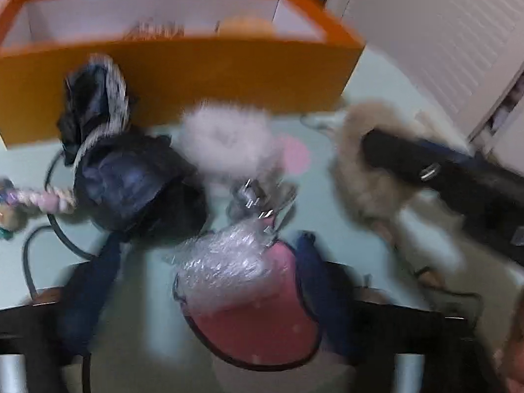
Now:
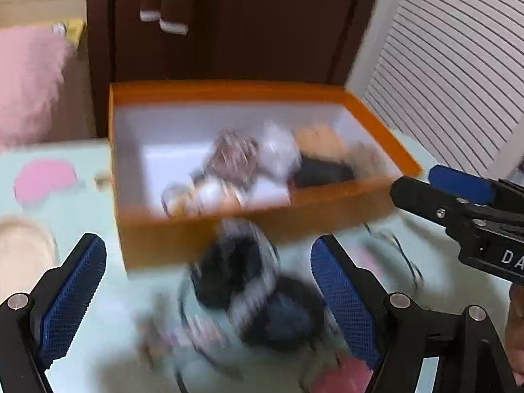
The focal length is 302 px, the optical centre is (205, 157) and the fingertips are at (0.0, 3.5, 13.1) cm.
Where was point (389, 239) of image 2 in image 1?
[326, 131]
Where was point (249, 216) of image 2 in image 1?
[106, 48]
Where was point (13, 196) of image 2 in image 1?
out of view
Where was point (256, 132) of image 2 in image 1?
[177, 20]
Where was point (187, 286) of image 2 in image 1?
[59, 157]
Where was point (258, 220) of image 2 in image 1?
[115, 59]
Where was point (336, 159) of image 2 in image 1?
[259, 36]
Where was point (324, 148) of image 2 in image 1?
[249, 30]
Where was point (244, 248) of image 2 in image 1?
[90, 79]
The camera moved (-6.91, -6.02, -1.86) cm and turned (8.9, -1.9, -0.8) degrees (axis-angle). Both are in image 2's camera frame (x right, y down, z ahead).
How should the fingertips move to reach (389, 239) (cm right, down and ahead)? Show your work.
Match in image 1: (326, 131)
Lens distortion: too large to triangulate
Estimated depth ≈ 23.1 cm
Right of the camera ≈ 16.8 cm
Down from the camera ≈ 7.4 cm
Offset = (right, down, depth) − fingertips = (16.8, 7.4, 23.1) − (0.0, 3.5, 13.1) = (16.8, 3.9, 10.0) cm
Between the fingers? no
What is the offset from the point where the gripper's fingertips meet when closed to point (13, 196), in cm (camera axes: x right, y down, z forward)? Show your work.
Match in image 1: out of view, so can't triangulate
Estimated depth ≈ 21.4 cm
Right of the camera ≈ -16.0 cm
Down from the camera ≈ 3.2 cm
Offset = (right, down, depth) − fingertips = (-16.0, 3.2, 21.4) − (0.0, 3.5, 13.1) = (-16.0, -0.3, 8.3) cm
Between the fingers? no
